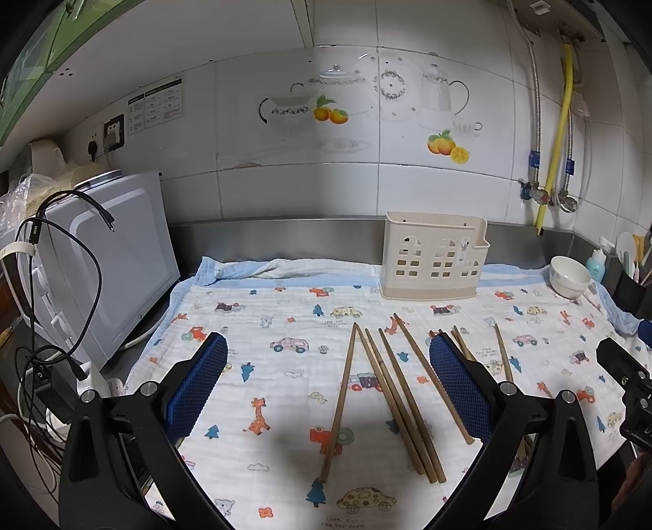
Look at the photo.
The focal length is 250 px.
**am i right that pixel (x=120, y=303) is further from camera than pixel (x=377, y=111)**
No

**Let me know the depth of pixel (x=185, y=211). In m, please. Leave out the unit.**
0.502

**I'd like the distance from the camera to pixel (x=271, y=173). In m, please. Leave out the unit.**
0.472

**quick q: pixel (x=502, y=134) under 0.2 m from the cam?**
No

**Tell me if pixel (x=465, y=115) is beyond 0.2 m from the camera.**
Yes

